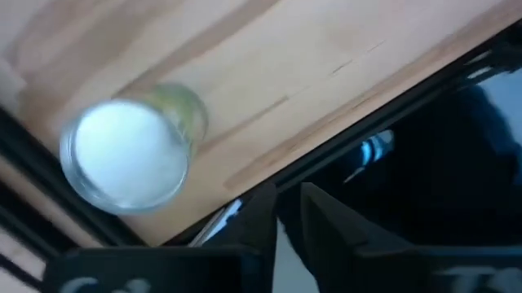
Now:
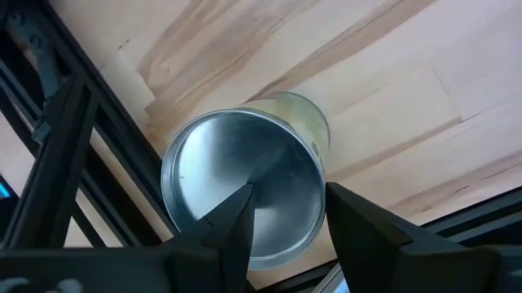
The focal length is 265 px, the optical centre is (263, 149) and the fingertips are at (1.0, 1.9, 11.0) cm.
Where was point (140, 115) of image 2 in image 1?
[12, 104]
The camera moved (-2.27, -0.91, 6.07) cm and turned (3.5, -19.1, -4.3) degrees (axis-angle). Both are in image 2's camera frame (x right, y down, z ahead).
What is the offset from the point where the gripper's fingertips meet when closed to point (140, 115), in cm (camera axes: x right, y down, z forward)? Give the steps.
Same point in image 1: (12, 104)
Lens distortion: small
With the camera's turn undone = (12, 104) rotated by (-3.5, 19.1, 4.3) degrees = (147, 116)
Shift in x = 147 - 140 = 7 px, too small to triangulate
Depth ≈ 21.7 cm
Right of the camera = (x - centre x) * depth / focal length = (140 - 263) * 21.7 / 265 = -10.1 cm
Down from the camera = (y - centre y) * depth / focal length = (115 - 149) * 21.7 / 265 = -2.8 cm
Offset = (right, down, depth) - fingertips = (-10.1, -2.8, 21.7) - (1.0, 1.9, 11.0) = (-11.1, -4.7, 10.7) cm
Would the fingertips close on that exact spot? no
